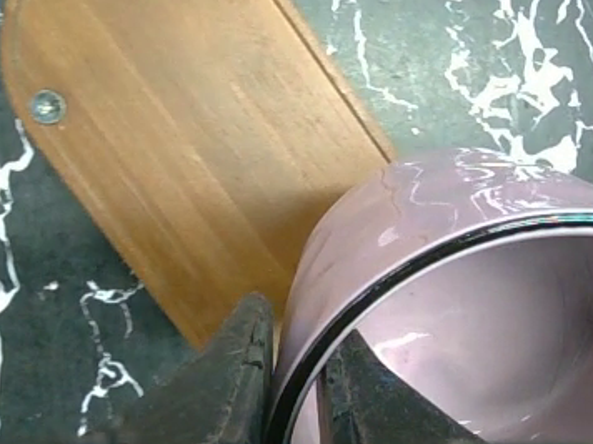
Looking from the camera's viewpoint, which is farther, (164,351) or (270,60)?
(164,351)

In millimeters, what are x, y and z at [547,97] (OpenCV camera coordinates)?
(101, -50, 290)

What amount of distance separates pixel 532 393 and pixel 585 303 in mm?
27

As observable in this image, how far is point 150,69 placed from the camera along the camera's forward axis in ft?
0.82

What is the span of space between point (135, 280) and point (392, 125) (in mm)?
117

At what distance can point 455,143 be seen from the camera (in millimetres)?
287

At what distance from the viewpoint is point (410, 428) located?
0.267ft

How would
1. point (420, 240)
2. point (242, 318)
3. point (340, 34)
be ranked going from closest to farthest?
point (420, 240) → point (242, 318) → point (340, 34)

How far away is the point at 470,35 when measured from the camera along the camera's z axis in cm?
28.5

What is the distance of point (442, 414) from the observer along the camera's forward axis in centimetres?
8.6

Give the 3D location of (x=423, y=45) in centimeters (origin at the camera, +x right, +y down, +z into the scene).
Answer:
(5.0, -6.9, 28.4)

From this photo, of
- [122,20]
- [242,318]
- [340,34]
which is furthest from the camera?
[340,34]

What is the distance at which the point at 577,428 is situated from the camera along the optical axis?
6.43 inches

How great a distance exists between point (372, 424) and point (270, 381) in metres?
0.04

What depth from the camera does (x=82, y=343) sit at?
0.28 metres

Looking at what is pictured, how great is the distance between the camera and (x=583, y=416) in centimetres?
16.3

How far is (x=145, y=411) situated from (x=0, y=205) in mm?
209

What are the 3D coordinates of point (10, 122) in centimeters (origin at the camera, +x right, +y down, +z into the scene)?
(-10.7, -3.7, 27.2)

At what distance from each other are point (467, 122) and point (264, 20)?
0.303ft

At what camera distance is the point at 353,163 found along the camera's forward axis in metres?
0.26

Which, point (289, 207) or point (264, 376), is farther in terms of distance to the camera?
point (289, 207)

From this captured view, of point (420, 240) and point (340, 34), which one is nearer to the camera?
point (420, 240)

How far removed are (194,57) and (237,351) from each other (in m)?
0.16
